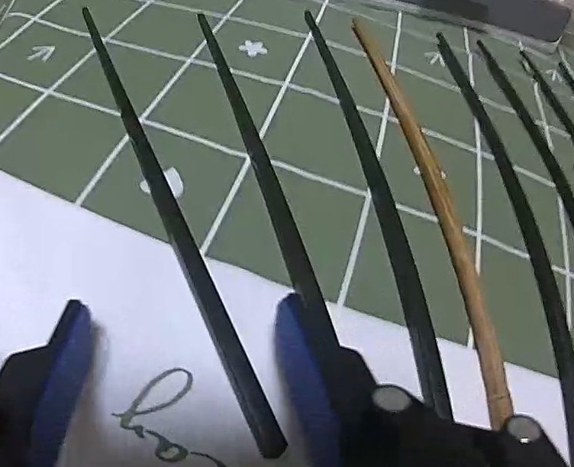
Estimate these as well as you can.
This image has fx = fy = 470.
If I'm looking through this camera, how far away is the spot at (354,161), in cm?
Approximately 19.1 centimetres
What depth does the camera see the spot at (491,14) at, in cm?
Approximately 28.9 centimetres
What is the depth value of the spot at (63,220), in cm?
Approximately 14.8 centimetres
